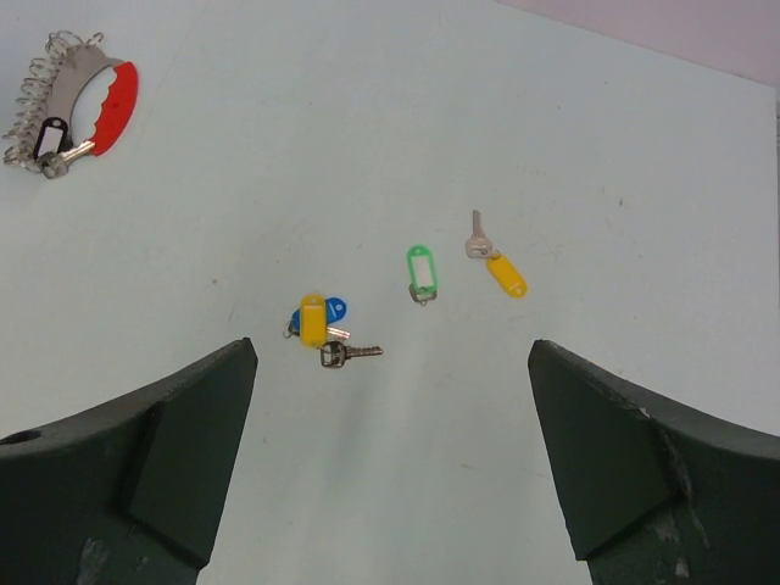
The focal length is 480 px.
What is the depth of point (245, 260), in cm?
43.0
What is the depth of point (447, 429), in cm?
39.4
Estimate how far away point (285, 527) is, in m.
0.36
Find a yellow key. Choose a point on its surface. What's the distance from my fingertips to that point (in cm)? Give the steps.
Where the fingertips would meet: at (391, 349), depth ~ 14.9 cm
Yellow key: at (505, 273), depth ~ 44.7 cm
Forward = object depth - fingertip depth = 44.7 - 14.9 = 29.8 cm
Right of the fingertips ~ 10.4 cm
Down from the fingertips ~ -3.8 cm
Straight-line distance = sqrt(forward**2 + right**2 + down**2) = sqrt(29.8**2 + 10.4**2 + (-3.8)**2) = 31.8 cm
